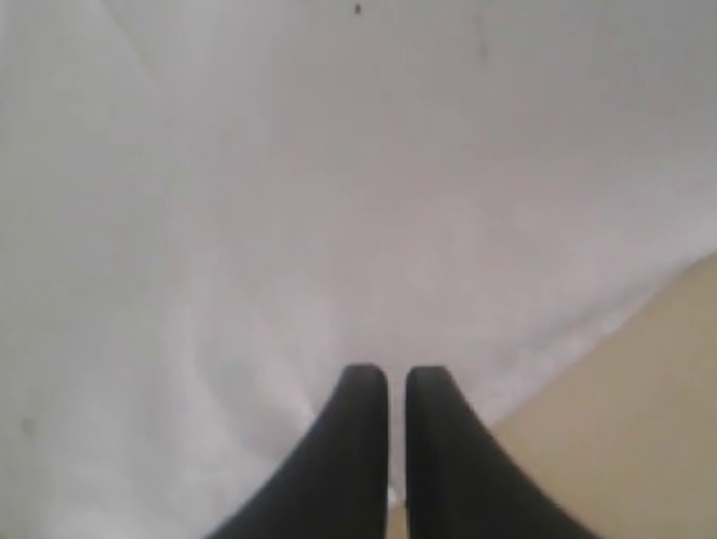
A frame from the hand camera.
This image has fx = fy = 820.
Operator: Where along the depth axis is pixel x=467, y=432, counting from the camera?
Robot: 10.5 centimeters
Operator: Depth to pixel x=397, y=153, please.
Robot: 26.0 centimeters
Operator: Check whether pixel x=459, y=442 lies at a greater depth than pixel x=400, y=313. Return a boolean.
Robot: false
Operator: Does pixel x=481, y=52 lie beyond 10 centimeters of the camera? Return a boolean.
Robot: true
